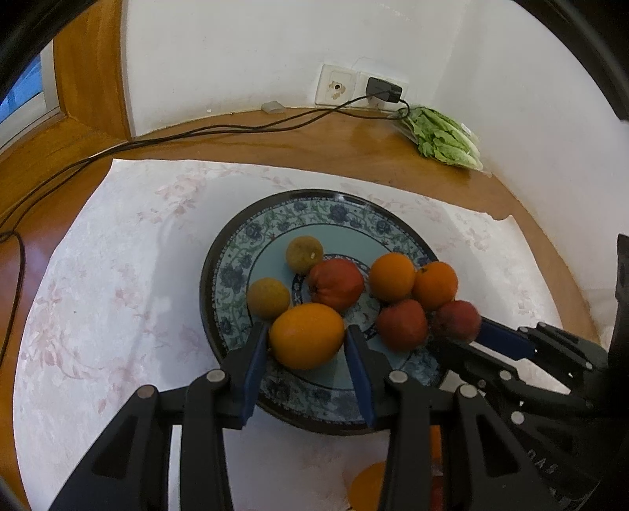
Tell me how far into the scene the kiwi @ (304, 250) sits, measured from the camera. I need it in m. The kiwi @ (304, 250) sits about 0.148 m away.
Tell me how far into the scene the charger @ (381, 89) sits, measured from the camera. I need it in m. The charger @ (381, 89) sits about 0.367 m away.
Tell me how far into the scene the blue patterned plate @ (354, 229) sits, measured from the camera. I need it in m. The blue patterned plate @ (354, 229) sits about 0.193 m away.
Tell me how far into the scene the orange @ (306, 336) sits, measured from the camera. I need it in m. The orange @ (306, 336) sits about 0.106 m away.
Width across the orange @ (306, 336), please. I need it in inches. roughly 1.5 in
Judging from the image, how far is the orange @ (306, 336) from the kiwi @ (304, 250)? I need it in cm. That's roughly 5.9 cm.
